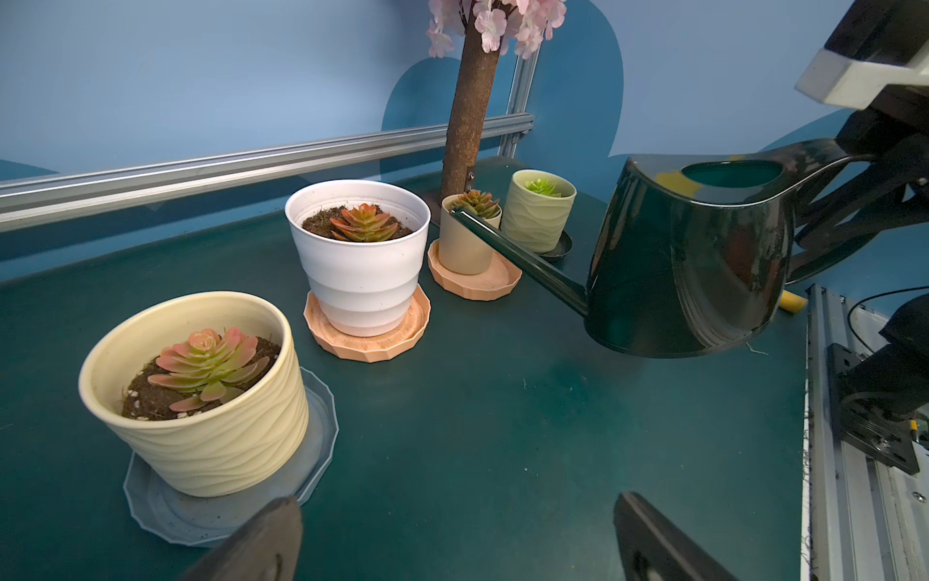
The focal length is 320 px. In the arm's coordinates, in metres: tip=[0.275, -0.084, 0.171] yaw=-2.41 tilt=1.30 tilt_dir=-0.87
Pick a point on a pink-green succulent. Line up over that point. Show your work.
Pink-green succulent: pixel (208, 368)
Where the gripper would land: below the picture
Error right in the picture ~ -0.149 m
Error up in the picture ~ 0.093 m
Picture right, in the arm's axes = (cos(yaw), sin(yaw)) = (cos(-2.41), sin(-2.41)) = (-0.744, -0.668)
Picture up, in the arm's axes = (-sin(yaw), cos(yaw)) = (0.668, -0.744)
Move = error right * picture right + error up * picture up = -0.149 * (-0.744, -0.668) + 0.093 * (0.668, -0.744) = (0.173, 0.030) m
Goal = tip + move = (0.275, -0.084) + (0.173, 0.030) = (0.448, -0.054) m
Length of the move = sqrt(0.173**2 + 0.030**2) = 0.176 m
Lined up before moving (within 0.02 m)? 0.176 >= 0.02, so no
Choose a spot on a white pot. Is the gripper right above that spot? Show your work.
White pot: pixel (214, 452)
Where the gripper would land: below the picture
Error right in the picture ~ -0.129 m
Error up in the picture ~ 0.050 m
Picture right, in the arm's axes = (cos(yaw), sin(yaw)) = (cos(-2.41), sin(-2.41)) = (-0.744, -0.668)
Picture up, in the arm's axes = (-sin(yaw), cos(yaw)) = (0.668, -0.744)
Move = error right * picture right + error up * picture up = -0.129 * (-0.744, -0.668) + 0.050 * (0.668, -0.744) = (0.129, 0.049) m
Goal = tip + move = (0.275, -0.084) + (0.129, 0.049) = (0.404, -0.035) m
Length of the move = sqrt(0.129**2 + 0.049**2) = 0.138 m
Lined up (within 0.02 m)? 0.138 >= 0.02, so no
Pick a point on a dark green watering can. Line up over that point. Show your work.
Dark green watering can: pixel (692, 265)
Where the gripper would land: below the picture
Error right in the picture ~ 0.169 m
Error up in the picture ~ 0.156 m
Picture right, in the arm's axes = (cos(yaw), sin(yaw)) = (cos(-2.41), sin(-2.41)) = (-0.744, -0.668)
Picture up, in the arm's axes = (-sin(yaw), cos(yaw)) = (0.668, -0.744)
Move = error right * picture right + error up * picture up = 0.169 * (-0.744, -0.668) + 0.156 * (0.668, -0.744) = (-0.022, -0.229) m
Goal = tip + move = (0.275, -0.084) + (-0.022, -0.229) = (0.253, -0.313) m
Length of the move = sqrt((-0.022)**2 + (-0.229)**2) = 0.230 m
Lined up before moving (within 0.02 m)? 0.230 >= 0.02, so no
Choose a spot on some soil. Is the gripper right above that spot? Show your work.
Soil: pixel (150, 400)
Where the gripper would land: below the picture
Error right in the picture ~ -0.176 m
Error up in the picture ~ 0.073 m
Picture right, in the arm's axes = (cos(yaw), sin(yaw)) = (cos(-2.41), sin(-2.41)) = (-0.744, -0.668)
Picture up, in the arm's axes = (-sin(yaw), cos(yaw)) = (0.668, -0.744)
Move = error right * picture right + error up * picture up = -0.176 * (-0.744, -0.668) + 0.073 * (0.668, -0.744) = (0.180, 0.063) m
Goal = tip + move = (0.275, -0.084) + (0.180, 0.063) = (0.455, -0.021) m
Length of the move = sqrt(0.180**2 + 0.063**2) = 0.191 m
Lined up (within 0.02 m)? 0.191 >= 0.02, so no
